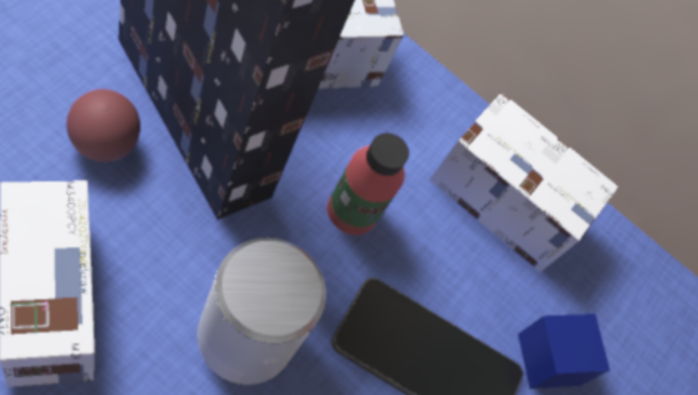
**How far is the can located at (260, 309) to the block located at (563, 351)? Measure in cm. Answer in JSON.**
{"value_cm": 25.7}

**Which has the lower depth value, the block located at (563, 351) or the can located at (260, 309)? Answer in JSON.**
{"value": "can"}

**Find the distance between the box located at (523, 184) and the camera. Measure in cm. Answer in JSON.**
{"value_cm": 70.7}

**Depth estimate for the spot at pixel (426, 330), please. Measure in cm. Answer in JSON.**
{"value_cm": 69.3}

**Give the depth of the spot at pixel (217, 333) relative to the camera. Measure in cm. Answer in JSON.**
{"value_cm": 58.0}

**Need depth of the spot at pixel (528, 379) from the camera. Measure in cm. Answer in JSON.**
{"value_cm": 70.5}

